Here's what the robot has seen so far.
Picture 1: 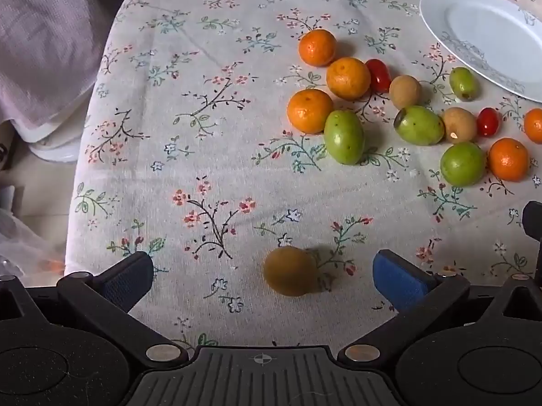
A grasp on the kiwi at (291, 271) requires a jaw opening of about 2.9 cm.
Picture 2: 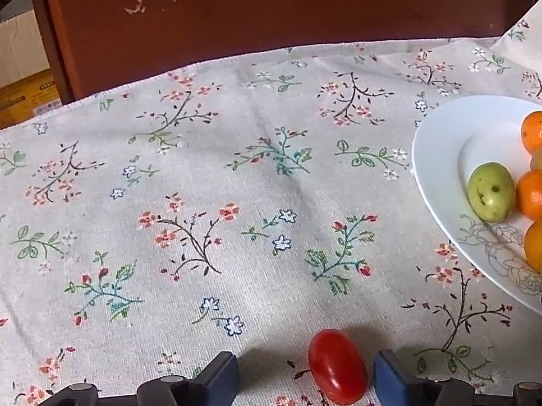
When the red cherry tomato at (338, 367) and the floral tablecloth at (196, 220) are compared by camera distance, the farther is the floral tablecloth.
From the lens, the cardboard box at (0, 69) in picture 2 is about 31.4 cm away.
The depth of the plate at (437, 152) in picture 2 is 24.3 cm.
